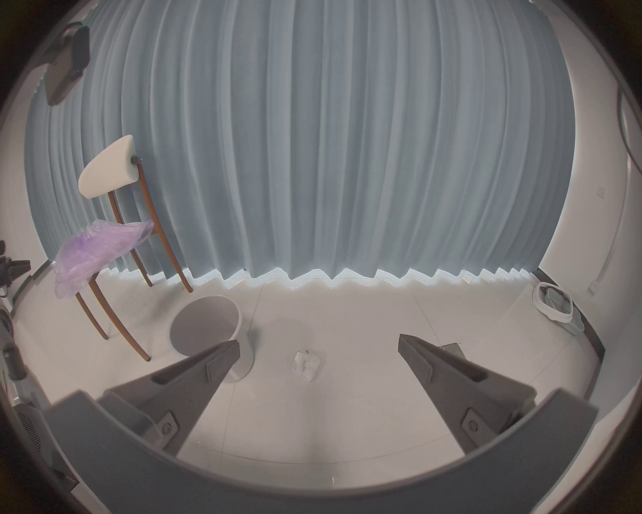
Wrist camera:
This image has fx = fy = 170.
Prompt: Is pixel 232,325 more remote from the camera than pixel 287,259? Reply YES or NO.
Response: NO

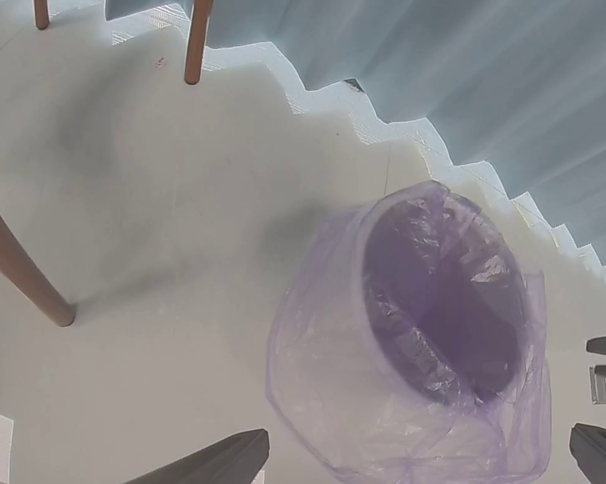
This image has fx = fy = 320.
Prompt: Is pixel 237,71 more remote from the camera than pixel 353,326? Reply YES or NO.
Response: YES

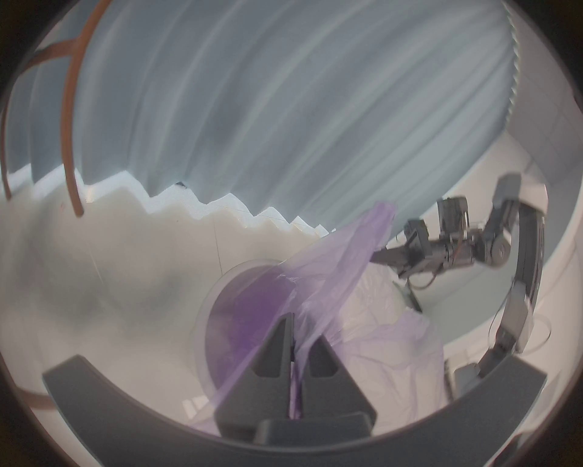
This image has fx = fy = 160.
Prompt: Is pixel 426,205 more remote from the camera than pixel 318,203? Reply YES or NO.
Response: YES

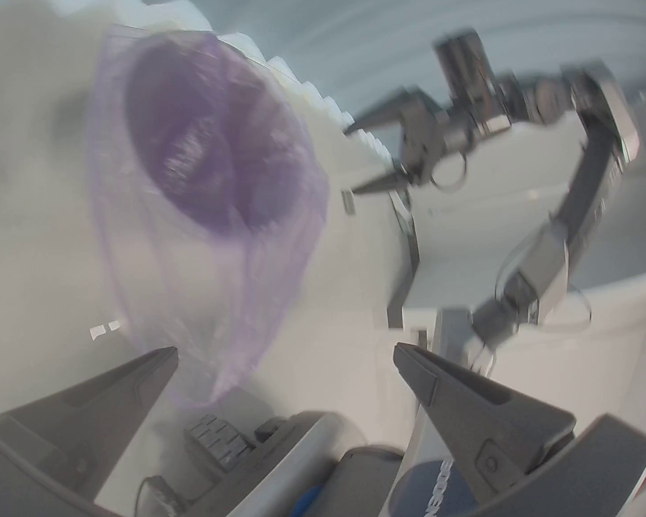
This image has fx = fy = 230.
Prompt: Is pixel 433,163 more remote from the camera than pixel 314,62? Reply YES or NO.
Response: NO

